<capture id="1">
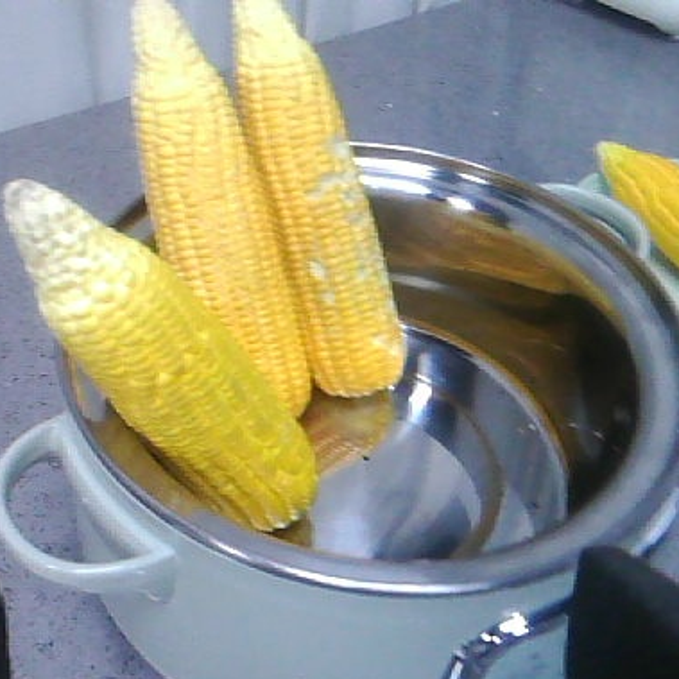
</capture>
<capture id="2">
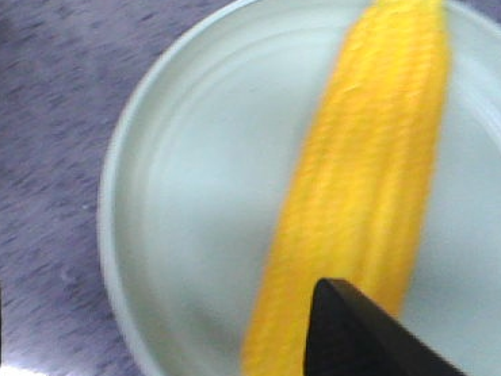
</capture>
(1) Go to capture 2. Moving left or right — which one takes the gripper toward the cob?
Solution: right
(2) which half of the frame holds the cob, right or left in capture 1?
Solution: left
